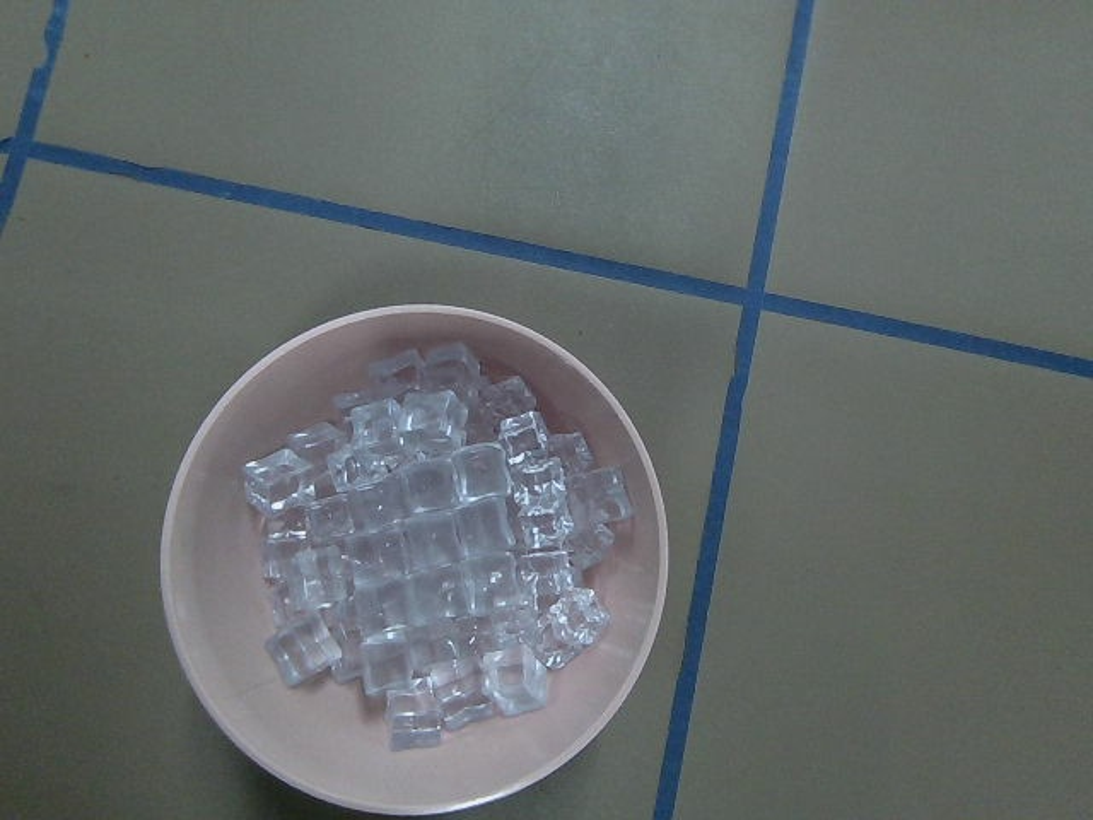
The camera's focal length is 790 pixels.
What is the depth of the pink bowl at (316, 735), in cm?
31.4
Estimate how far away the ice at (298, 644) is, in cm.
35.9
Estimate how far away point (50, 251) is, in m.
0.417
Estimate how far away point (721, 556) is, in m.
0.418
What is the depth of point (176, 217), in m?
0.422
